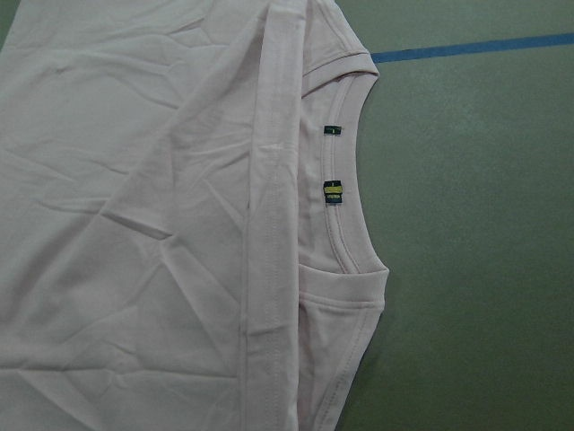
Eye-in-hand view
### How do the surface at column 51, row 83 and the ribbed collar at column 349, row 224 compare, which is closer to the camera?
the ribbed collar at column 349, row 224

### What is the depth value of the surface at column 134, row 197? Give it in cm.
30.4 centimetres

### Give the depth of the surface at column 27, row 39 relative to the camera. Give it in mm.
399 millimetres

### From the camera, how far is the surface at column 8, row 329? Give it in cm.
27.8 centimetres

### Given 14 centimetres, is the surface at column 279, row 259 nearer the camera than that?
no

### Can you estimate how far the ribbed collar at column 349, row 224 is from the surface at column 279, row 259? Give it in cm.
5.1 centimetres

